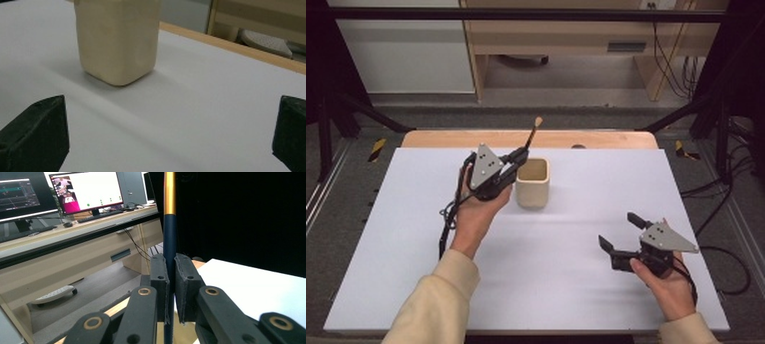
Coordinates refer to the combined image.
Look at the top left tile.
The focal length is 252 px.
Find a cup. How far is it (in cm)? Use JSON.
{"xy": [118, 28], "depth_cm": 25.6}
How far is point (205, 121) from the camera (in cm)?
26.2
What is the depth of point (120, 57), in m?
0.275
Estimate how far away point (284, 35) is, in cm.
131.2
